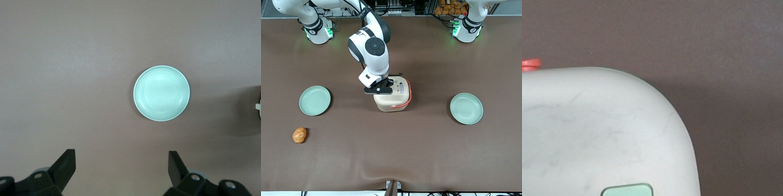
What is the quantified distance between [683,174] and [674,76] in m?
0.18

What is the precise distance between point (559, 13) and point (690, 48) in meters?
0.14

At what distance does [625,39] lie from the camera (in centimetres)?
32.7

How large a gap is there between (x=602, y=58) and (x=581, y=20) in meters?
0.04

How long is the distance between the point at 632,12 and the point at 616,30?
24mm

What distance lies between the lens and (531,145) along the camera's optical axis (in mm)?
144

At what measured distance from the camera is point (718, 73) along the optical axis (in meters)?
0.34

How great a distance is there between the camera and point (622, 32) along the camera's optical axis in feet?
1.07

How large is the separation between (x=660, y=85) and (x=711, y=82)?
53mm

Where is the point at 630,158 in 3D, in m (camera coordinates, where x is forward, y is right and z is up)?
(0.149, -0.010, -0.028)

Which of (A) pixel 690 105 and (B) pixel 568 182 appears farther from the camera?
(A) pixel 690 105

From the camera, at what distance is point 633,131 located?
0.492 ft

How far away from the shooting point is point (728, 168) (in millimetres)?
343

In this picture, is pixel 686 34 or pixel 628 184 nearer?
pixel 628 184

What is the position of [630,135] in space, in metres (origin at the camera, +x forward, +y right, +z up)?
(0.150, -0.010, -0.017)

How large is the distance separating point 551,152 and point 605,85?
0.04m

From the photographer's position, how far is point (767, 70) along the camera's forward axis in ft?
1.11

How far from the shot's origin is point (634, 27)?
12.85 inches

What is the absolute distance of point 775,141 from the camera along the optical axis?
0.34 m

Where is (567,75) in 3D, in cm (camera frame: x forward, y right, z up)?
(15.3, -4.1, 1.1)

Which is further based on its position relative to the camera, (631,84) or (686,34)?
(686,34)
